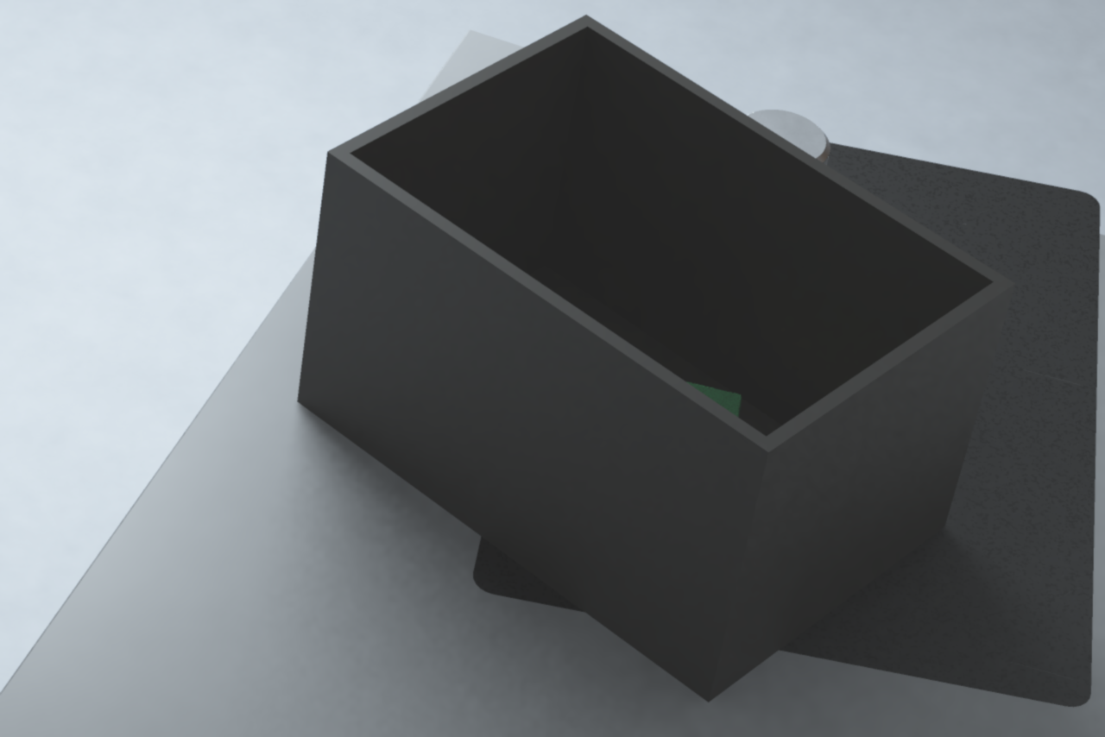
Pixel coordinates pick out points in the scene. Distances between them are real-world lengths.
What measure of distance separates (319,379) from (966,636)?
47.6 cm

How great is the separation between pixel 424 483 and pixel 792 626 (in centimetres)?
27.1

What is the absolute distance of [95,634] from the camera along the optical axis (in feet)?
7.26

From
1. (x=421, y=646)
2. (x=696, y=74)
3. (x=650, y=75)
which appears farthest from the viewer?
(x=696, y=74)

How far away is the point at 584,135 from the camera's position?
2.47 meters

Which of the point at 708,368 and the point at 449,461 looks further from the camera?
the point at 708,368

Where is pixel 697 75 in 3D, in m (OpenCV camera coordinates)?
(0.162, -0.329, 3.871)

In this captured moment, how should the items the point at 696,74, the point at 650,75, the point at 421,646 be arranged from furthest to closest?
the point at 696,74 > the point at 650,75 > the point at 421,646

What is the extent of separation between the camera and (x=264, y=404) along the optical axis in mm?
2404

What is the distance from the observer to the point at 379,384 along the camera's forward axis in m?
2.34

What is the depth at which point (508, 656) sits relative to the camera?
7.381 feet

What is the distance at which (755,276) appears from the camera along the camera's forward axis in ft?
7.92

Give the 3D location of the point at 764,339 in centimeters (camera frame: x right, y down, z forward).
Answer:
(15.0, -2.0, 243.4)

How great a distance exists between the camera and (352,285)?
2.31 metres

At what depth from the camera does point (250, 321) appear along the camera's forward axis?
3.44 meters

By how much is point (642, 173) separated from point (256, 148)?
50.01 inches

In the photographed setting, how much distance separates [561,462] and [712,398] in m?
0.18

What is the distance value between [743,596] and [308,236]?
56.70 inches

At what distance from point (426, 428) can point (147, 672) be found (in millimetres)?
265

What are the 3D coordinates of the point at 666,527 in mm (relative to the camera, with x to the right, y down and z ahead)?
(72, 101, 2197)

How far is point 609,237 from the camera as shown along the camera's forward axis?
250.0 centimetres

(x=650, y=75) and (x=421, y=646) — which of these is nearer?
(x=421, y=646)
